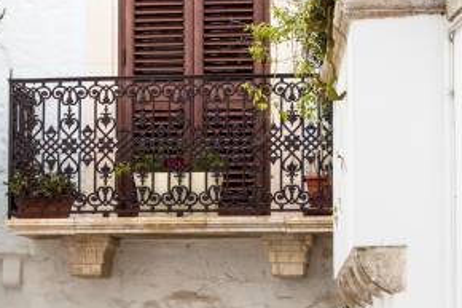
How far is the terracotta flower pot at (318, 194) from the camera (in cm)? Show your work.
Edges: (318, 174), (318, 214)
Physical size ≈ 33.2 cm
Size in pixels = 214 − 174 = 40 px
Focal length ≈ 1750 px
Depth = focal length × physical size ÷ size in pixels = 1750 × 33.2 ÷ 40 = 1452.5 cm
